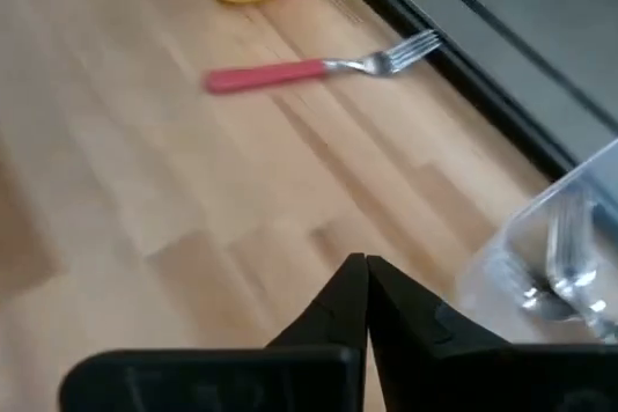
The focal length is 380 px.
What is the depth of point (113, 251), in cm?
23.2
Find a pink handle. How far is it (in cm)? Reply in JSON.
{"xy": [226, 81], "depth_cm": 29.1}
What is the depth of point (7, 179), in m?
0.242
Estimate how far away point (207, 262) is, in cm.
23.7
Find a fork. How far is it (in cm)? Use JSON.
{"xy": [385, 63], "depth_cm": 32.1}
